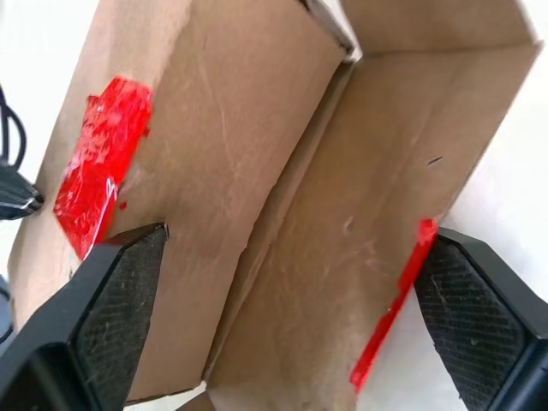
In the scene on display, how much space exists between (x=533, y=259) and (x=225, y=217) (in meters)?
0.091

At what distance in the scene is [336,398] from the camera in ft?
0.293

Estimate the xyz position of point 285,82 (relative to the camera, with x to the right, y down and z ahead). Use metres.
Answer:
(0.005, -0.040, 0.110)

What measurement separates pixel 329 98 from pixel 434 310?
80 millimetres

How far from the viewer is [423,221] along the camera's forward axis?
0.082m

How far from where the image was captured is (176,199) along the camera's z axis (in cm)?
9.8

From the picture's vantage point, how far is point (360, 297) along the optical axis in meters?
0.092

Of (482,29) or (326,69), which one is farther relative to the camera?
(326,69)

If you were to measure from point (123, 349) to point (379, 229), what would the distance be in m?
0.071

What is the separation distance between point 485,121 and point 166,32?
3.28 inches

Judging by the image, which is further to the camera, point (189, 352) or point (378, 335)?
point (189, 352)

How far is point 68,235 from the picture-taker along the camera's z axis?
0.330 ft

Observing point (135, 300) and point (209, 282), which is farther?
point (209, 282)

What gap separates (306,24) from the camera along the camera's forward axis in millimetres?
108

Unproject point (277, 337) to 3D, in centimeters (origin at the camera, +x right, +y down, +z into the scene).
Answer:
(0.3, 4.5, 11.4)

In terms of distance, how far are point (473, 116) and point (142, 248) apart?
90 millimetres

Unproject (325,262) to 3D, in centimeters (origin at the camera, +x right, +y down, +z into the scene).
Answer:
(1.8, 1.8, 10.7)

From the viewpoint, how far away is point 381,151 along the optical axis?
0.106 m

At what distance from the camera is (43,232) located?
124mm

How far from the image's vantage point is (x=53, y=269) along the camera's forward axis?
0.362ft
